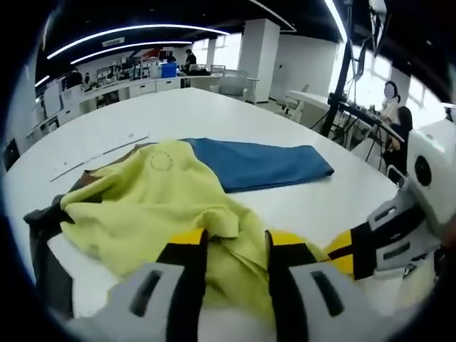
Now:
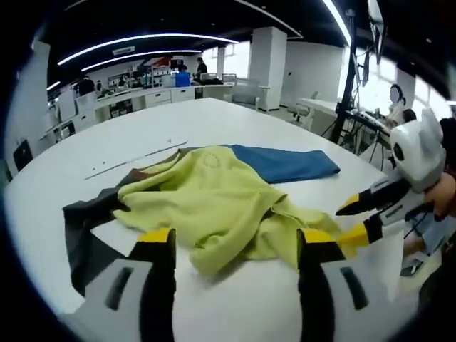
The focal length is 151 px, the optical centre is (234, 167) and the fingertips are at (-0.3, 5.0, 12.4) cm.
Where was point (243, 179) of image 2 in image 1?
[196, 187]
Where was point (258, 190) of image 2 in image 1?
[207, 207]
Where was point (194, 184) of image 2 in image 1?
[137, 192]
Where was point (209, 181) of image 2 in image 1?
[152, 189]
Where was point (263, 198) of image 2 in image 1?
[211, 222]
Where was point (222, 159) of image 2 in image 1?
[176, 159]
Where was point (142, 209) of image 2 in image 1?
[81, 225]
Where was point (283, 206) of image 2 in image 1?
[245, 229]
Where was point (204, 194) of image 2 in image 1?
[138, 209]
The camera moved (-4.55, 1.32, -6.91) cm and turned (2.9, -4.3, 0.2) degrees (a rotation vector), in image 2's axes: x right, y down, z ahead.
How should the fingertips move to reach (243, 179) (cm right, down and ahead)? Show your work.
Match in image 1: (196, 187)
Lens distortion: small
Without the rotation = (196, 187) rotated by (-2.9, 4.3, -0.2) degrees = (208, 195)
Parallax in x = 208 - 243 = -35 px
Pixels from centre = 208 - 234 = -26 px
Depth = (focal length × move right - pixels from centre × move ahead) / parallax = (151 × (-4.55) - (-26) × (-6.91)) / (-35) = (-687.05 - 179.66) / (-35) = -866.71 / (-35) = 24.8 cm
Right of the camera ≈ 1.4 cm
Down from the camera ≈ 2.1 cm
Offset = (right, down, depth) - fingertips = (1.4, 2.1, 24.8) - (-0.3, 5.0, 12.4) = (1.7, -2.9, 12.4) cm
If I closed now, would that point be between the fingertips? no
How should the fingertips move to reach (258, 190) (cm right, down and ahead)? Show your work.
Match in image 1: (207, 207)
Lens distortion: small
Without the rotation = (207, 207) rotated by (-2.9, 4.3, -0.2) degrees = (218, 215)
Parallax in x = 218 - 258 = -40 px
Pixels from centre = 218 - 234 = -16 px
Depth = (focal length × move right - pixels from centre × move ahead) / parallax = (151 × (-4.55) - (-16) × (-6.91)) / (-40) = (-687.05 - 110.56) / (-40) = -797.61 / (-40) = 19.9 cm
Right of the camera = (x - centre x) × depth / focal length = (258 - 234) × 19.9 / 151 = 3.2 cm
Down from the camera = (y - centre y) × depth / focal length = (190 - 167) × 19.9 / 151 = 3.0 cm
Offset = (right, down, depth) - fingertips = (3.2, 3.0, 19.9) - (-0.3, 5.0, 12.4) = (3.5, -2.0, 7.5) cm
If I closed now, would that point be between the fingertips? no
